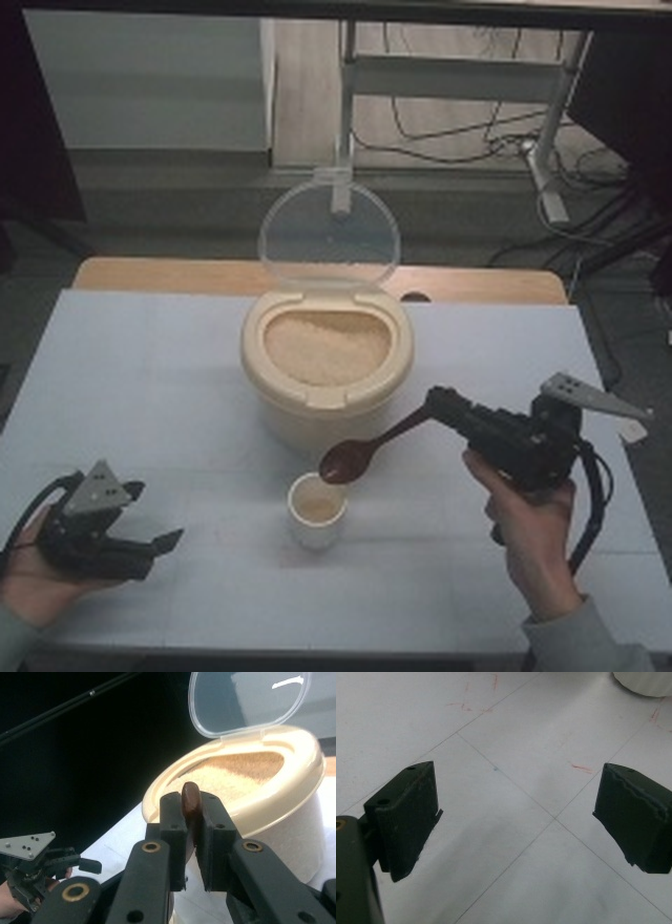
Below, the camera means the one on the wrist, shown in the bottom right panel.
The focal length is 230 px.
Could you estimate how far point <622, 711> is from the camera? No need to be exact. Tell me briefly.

Depth: 18 cm.

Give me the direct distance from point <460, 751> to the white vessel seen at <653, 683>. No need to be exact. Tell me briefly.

It comes to 15 cm.

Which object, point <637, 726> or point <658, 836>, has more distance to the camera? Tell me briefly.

Point <637, 726>, by depth.

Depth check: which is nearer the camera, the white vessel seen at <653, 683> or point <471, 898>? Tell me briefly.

Going with point <471, 898>.

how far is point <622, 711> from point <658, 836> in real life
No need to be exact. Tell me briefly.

Close to 14 cm.

